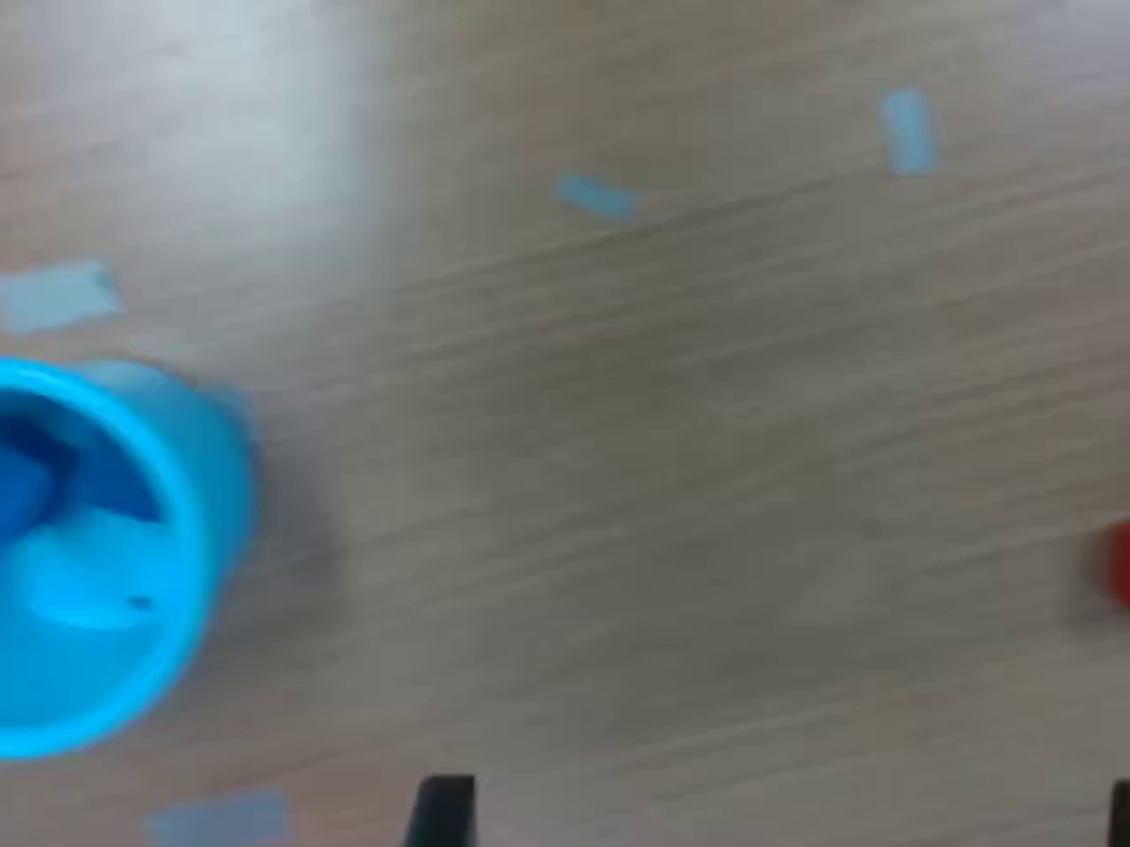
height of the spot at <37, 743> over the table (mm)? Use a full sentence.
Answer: The spot at <37, 743> is 72 mm above the table.
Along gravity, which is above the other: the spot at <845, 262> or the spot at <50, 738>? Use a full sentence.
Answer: The one that's higher is the spot at <50, 738>.
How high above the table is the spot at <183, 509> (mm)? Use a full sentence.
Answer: The spot at <183, 509> is 78 mm above the table.
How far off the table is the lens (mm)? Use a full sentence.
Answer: The camera is 324 mm above the table.
